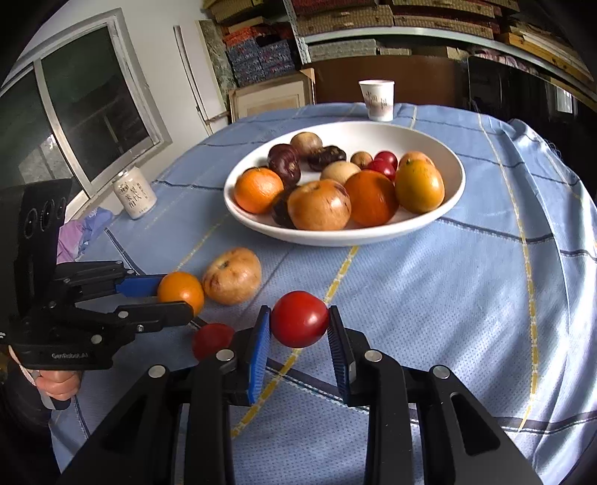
If you read the image row by row starting at the top edge, which of the red tomato near 299,319 or the paper cup comes up first? The paper cup
If the red tomato near 299,319 and the paper cup were slid sideways until both sat on one line of sight from the camera, which would block the view of the other, the paper cup or the red tomato near 299,319? The red tomato
Flicking between left and right images of a stereo camera here, which would appear to jump less: the paper cup or the red tomato near 299,319? The paper cup
